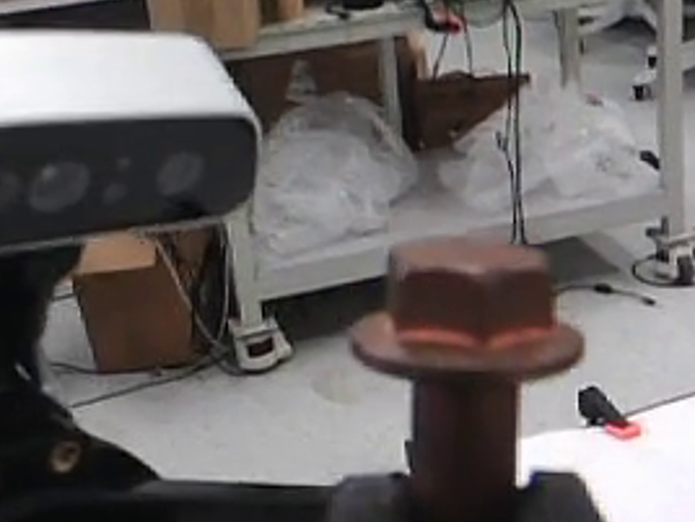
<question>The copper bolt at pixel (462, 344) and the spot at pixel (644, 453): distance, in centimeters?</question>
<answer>roughly 68.5 centimeters</answer>
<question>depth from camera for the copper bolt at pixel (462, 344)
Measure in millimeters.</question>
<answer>103 millimeters or so.</answer>
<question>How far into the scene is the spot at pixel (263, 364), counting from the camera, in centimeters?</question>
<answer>The depth is 250.4 centimeters.</answer>
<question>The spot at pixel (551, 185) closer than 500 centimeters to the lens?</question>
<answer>Yes</answer>
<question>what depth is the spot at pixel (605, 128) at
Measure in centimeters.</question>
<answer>The camera is 279.9 centimeters from the spot at pixel (605, 128).</answer>
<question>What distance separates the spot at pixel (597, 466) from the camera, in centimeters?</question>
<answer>The depth is 75.0 centimeters.</answer>
